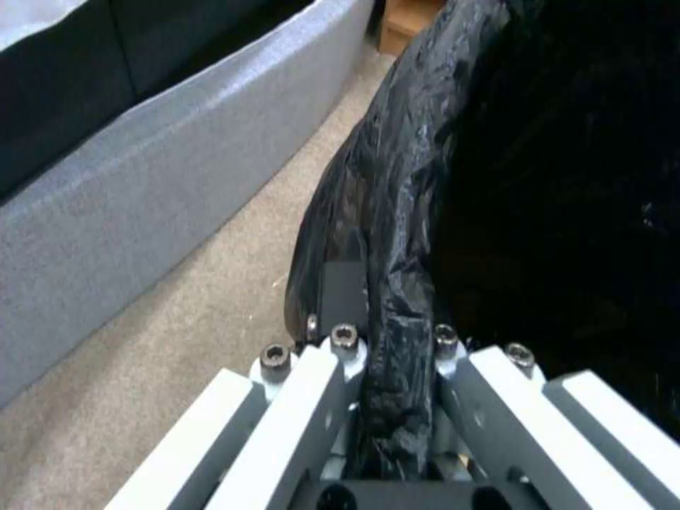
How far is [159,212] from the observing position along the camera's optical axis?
17.23 inches

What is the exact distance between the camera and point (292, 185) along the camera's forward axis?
63.6 centimetres

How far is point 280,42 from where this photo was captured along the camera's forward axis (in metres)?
0.52

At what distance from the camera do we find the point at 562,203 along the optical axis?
19.8 cm

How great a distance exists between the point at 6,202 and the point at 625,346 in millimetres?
481

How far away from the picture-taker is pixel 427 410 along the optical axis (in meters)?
0.09

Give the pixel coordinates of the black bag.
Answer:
[426,177]

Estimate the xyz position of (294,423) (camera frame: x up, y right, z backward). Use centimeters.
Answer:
(-2.6, -0.9, -7.1)

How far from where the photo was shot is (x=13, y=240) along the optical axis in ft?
1.03

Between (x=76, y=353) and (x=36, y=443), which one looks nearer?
(x=36, y=443)

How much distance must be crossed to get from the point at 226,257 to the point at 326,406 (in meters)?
0.49

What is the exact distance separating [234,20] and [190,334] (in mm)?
319

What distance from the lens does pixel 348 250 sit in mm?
120

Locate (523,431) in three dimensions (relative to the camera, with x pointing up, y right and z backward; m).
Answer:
(-0.026, 0.036, -0.067)

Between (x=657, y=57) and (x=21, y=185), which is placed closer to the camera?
(x=657, y=57)

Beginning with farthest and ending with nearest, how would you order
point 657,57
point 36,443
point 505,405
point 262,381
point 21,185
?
point 36,443 > point 21,185 > point 657,57 > point 262,381 > point 505,405

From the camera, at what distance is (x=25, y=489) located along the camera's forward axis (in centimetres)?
35.5

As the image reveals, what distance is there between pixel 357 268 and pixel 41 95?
328 mm
